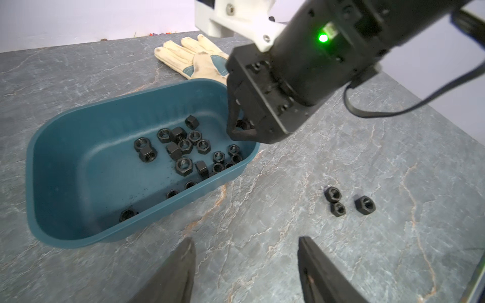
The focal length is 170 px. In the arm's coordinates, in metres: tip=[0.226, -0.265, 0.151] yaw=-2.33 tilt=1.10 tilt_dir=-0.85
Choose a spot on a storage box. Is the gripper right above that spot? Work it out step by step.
Storage box: at (78, 170)
Going straight down, the gripper lands at: (226, 263)
Error right in the picture ≈ -0.205 m
Error up in the picture ≈ 0.097 m
Picture right, in the arm's axes = (cos(yaw), sin(yaw)) = (cos(-2.33), sin(-2.33)) = (-0.688, -0.725)
Picture up, in the arm's axes = (-sin(yaw), cos(yaw)) = (0.725, -0.688)
Move = error right * picture right + error up * picture up = -0.205 * (-0.688, -0.725) + 0.097 * (0.725, -0.688) = (0.211, 0.082) m
New position = tip + move = (0.226, -0.265) + (0.211, 0.082) = (0.437, -0.183) m
Length of the move = sqrt(0.211^2 + 0.082^2) = 0.226 m
Lined up (within 0.02 m)? 0.226 >= 0.02, so no
